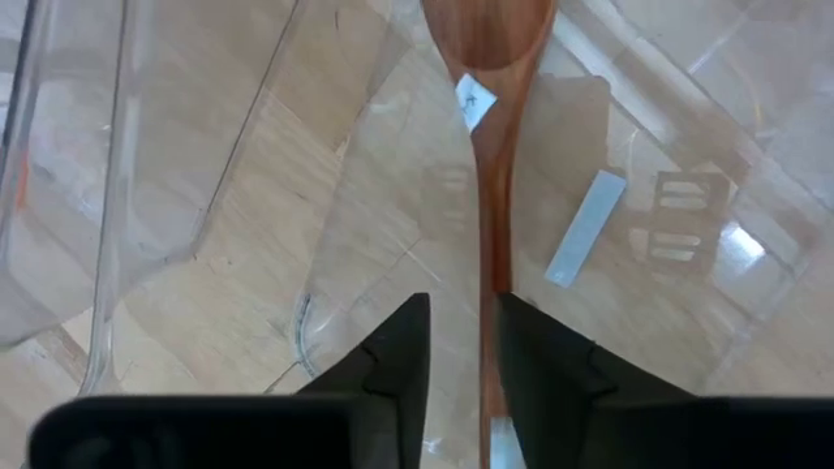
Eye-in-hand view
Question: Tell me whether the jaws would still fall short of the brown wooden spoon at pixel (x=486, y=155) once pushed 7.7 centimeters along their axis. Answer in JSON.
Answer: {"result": false}

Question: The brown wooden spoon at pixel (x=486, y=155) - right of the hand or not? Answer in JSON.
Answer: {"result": true}

